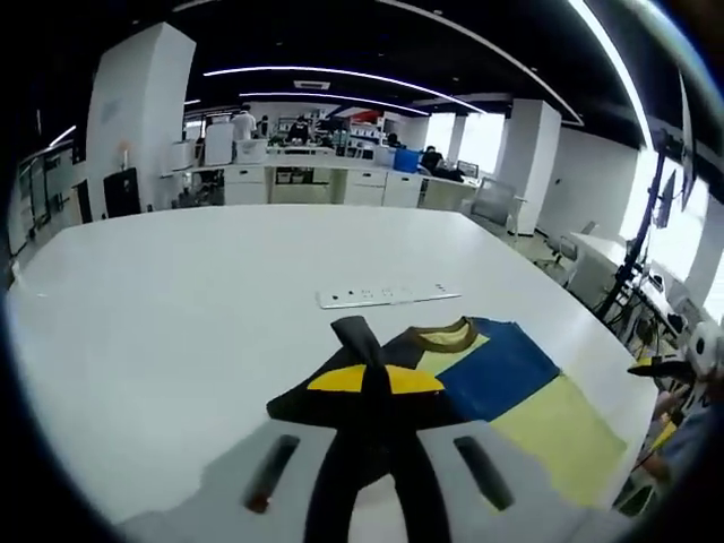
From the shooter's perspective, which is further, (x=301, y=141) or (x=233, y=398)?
(x=301, y=141)

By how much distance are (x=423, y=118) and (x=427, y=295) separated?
6.843 m

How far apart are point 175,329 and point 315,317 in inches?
10.01

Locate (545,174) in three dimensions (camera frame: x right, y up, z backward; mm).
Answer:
(3117, 1674, -3243)

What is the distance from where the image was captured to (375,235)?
0.700 metres

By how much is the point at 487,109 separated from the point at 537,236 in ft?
10.079

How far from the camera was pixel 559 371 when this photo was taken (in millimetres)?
299

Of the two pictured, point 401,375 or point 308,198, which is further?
point 308,198

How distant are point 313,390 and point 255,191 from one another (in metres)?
2.245

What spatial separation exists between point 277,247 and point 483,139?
5586mm

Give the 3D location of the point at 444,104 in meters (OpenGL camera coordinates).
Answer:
(1.928, 4.425, -5.194)

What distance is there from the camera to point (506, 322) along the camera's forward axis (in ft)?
1.374

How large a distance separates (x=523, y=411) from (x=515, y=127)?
469.9 centimetres

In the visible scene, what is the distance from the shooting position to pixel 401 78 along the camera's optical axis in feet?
12.494

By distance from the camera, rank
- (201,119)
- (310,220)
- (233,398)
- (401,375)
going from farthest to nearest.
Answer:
(201,119) > (310,220) > (233,398) > (401,375)

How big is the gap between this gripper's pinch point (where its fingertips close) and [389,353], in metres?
0.217

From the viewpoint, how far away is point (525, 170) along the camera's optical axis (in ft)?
10.646

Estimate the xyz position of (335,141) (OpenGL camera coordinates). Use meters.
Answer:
(-0.885, 2.959, -5.045)

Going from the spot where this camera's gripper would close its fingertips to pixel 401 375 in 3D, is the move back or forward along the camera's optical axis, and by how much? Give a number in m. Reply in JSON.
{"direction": "back", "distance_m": 0.024}

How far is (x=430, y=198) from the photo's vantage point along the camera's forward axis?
341.5cm

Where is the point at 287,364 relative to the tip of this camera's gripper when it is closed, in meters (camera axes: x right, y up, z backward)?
(-0.113, -0.082, -0.168)

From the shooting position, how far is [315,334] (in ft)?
1.148

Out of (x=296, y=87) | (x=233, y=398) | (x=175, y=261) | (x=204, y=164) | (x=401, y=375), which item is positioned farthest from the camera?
(x=296, y=87)

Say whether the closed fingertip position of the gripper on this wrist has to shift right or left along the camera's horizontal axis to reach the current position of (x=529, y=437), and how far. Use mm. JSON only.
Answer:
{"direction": "right", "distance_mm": 214}

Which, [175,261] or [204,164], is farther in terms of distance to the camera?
[204,164]

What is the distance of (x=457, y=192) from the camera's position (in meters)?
3.037

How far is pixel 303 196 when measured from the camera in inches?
164.06
